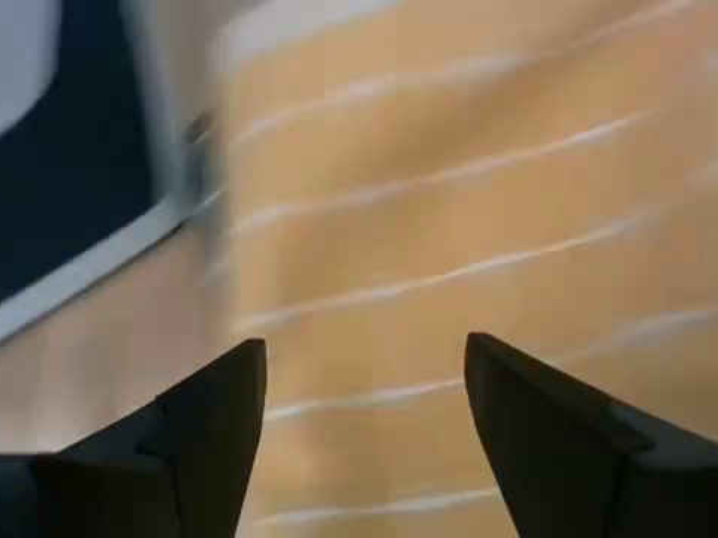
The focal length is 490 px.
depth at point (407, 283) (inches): 7.3
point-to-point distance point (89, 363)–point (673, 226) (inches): 9.9
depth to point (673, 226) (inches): 6.3
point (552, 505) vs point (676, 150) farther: point (676, 150)
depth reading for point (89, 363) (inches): 9.0
